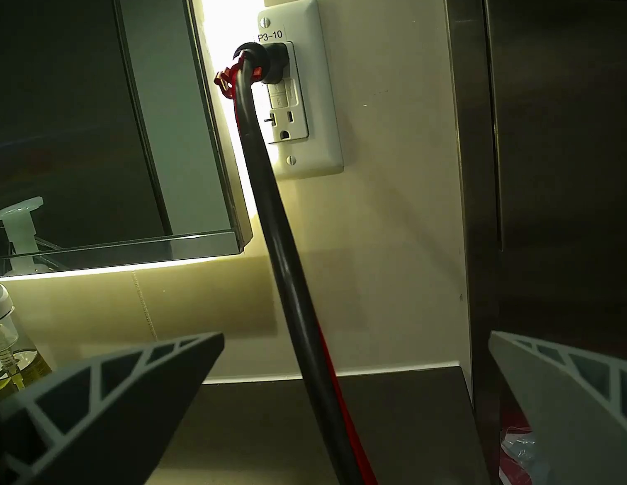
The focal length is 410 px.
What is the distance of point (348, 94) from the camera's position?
28.0 cm

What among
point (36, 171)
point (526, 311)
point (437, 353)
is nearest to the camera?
point (36, 171)

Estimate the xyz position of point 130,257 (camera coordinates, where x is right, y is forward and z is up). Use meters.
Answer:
(-0.127, 0.282, -0.011)

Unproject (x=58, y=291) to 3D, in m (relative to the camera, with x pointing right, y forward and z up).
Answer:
(-0.247, 0.384, -0.048)

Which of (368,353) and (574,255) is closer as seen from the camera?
(574,255)

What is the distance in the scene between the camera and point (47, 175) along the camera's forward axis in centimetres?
28.6

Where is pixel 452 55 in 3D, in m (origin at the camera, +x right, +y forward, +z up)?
(0.093, 0.255, 0.127)

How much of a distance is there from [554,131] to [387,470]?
0.263 meters

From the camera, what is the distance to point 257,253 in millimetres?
334

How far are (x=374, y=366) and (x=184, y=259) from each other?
0.619 feet

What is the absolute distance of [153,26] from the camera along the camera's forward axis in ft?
0.759

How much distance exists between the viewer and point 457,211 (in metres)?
0.295

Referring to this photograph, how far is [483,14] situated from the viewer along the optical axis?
24.4cm

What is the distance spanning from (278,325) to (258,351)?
0.035 meters

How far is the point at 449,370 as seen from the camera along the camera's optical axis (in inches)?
13.22

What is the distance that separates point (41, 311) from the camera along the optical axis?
0.397 meters

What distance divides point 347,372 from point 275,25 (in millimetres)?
287

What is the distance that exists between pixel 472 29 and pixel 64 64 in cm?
27.2

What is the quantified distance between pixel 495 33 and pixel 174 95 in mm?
213

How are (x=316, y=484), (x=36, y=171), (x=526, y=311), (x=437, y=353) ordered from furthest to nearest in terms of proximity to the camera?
1. (x=437, y=353)
2. (x=526, y=311)
3. (x=36, y=171)
4. (x=316, y=484)

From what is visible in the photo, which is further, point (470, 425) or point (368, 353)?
point (368, 353)

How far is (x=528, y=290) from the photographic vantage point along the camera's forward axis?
0.307 m

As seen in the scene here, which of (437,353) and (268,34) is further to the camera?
(437,353)
